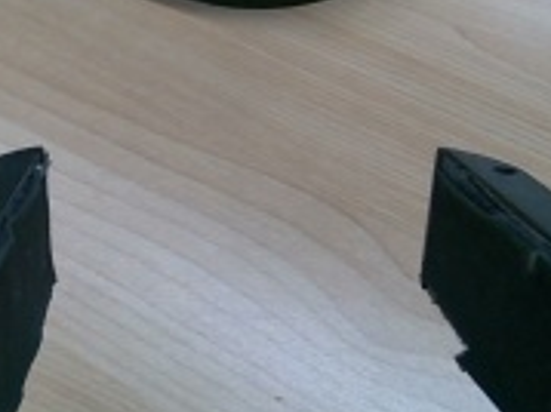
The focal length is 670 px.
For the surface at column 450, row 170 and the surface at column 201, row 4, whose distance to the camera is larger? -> The surface at column 201, row 4.
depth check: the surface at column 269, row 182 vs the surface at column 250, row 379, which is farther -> The surface at column 269, row 182.
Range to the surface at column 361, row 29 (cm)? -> About 27.1 cm.
